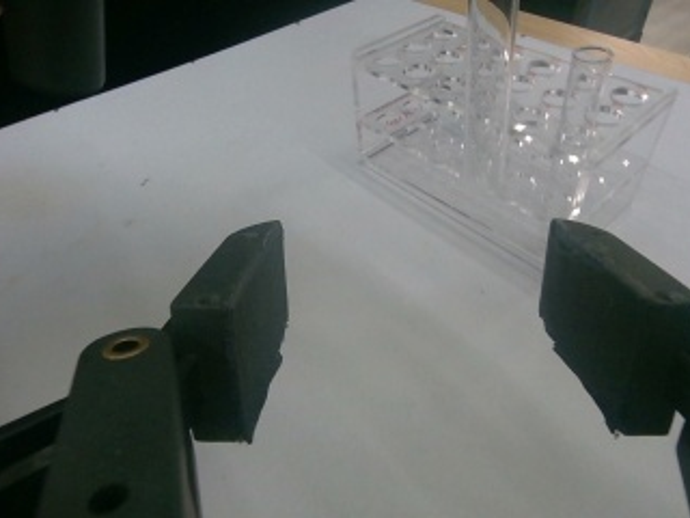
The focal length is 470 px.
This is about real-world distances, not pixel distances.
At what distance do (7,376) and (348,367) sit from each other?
0.520 ft

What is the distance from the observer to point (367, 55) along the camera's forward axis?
0.27 meters

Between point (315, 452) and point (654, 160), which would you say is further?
point (654, 160)

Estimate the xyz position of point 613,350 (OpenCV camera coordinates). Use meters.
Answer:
(0.047, 0.016, 0.078)

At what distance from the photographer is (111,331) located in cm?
24.1

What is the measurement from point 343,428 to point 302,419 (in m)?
0.02

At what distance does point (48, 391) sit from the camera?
221 mm

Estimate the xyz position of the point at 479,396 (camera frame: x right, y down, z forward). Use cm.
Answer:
(5.8, 5.9, 19.6)

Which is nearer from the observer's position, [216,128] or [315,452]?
[315,452]

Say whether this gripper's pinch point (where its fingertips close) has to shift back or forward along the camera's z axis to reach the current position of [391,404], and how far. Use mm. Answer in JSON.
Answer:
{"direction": "forward", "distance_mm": 87}

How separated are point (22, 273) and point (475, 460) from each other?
261mm

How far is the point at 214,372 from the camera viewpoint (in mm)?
76

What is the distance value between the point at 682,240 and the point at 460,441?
173 millimetres

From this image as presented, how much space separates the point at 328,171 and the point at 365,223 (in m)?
0.06

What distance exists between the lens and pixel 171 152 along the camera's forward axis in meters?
0.35

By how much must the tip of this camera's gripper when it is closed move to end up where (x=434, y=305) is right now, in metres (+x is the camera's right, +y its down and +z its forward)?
(0.027, 0.017, 0.120)

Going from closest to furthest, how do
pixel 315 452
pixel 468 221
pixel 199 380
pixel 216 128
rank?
pixel 199 380
pixel 315 452
pixel 468 221
pixel 216 128

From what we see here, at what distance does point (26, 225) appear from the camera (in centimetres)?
30.6

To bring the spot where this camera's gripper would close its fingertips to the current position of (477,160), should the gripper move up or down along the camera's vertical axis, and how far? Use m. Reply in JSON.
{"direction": "up", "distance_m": 0.058}

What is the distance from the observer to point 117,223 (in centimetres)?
29.9

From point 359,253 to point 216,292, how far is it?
0.19 m

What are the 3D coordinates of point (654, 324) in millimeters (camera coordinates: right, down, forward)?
(49, 10, 70)

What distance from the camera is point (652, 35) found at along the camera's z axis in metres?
1.99

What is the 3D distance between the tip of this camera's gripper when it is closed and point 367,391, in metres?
0.11

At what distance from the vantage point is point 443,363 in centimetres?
20.9

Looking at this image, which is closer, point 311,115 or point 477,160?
point 477,160

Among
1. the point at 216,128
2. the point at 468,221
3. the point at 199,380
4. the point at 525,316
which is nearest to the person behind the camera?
the point at 199,380
